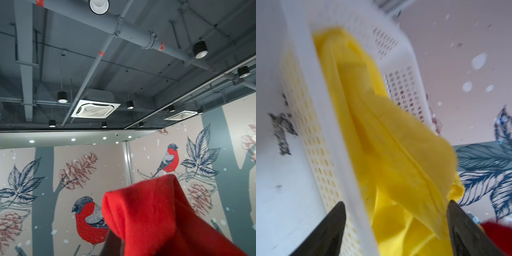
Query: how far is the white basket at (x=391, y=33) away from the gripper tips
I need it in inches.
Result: Around 9.6 inches.
